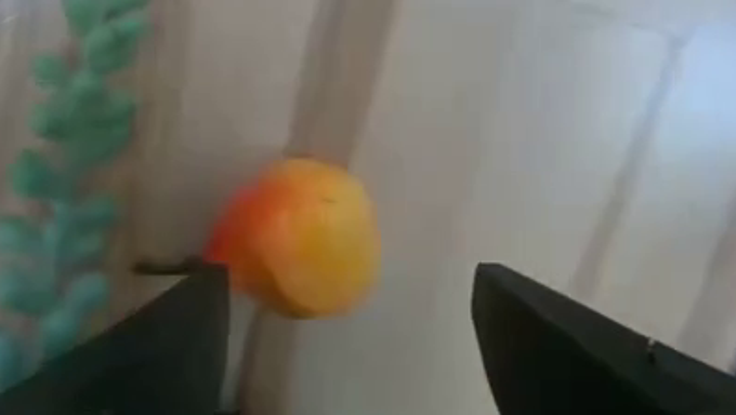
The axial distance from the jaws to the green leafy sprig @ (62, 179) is 0.018 meters.
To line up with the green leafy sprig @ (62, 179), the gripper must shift left.
